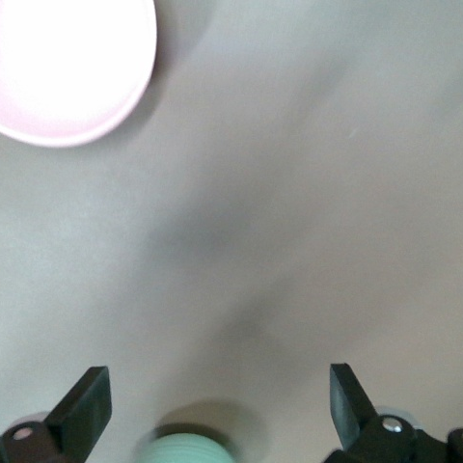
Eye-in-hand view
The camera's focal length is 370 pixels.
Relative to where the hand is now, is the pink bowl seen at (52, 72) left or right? left
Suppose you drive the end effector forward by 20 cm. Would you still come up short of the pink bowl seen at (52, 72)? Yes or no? no
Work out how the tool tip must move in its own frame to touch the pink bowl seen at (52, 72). left 11.7 cm, up 15.6 cm, forward 10.2 cm
